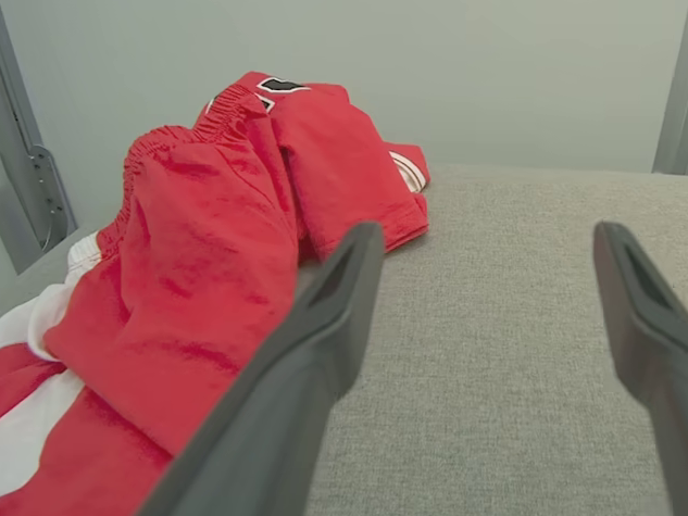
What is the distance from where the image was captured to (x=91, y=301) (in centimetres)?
29.3

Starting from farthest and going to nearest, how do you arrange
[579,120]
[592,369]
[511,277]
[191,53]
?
[191,53] → [579,120] → [511,277] → [592,369]

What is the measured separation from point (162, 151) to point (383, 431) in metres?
0.19

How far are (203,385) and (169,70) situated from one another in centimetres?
69.4

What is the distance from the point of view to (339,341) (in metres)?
0.08

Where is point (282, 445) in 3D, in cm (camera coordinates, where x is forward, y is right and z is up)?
(7.1, -0.7, -2.3)

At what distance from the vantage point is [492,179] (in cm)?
46.1

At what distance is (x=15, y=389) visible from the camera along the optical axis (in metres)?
0.27

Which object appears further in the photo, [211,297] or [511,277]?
[511,277]

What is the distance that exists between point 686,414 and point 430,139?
759 millimetres

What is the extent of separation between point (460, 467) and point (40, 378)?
193mm

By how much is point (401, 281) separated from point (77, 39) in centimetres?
71.5

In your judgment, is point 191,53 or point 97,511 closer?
point 97,511

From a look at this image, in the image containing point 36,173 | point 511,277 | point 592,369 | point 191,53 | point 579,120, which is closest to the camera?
point 592,369

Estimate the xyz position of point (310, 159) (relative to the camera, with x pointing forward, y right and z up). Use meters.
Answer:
(0.350, -0.021, 0.064)

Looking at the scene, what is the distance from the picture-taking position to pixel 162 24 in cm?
78.3

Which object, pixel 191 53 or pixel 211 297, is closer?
pixel 211 297

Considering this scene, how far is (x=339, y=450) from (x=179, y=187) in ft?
0.51

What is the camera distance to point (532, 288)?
319 millimetres

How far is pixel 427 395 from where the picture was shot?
0.27 meters

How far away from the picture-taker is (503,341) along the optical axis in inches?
11.24

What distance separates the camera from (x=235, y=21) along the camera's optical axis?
0.76 meters

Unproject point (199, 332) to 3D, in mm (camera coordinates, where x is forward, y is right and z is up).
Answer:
(251, -60, -32)
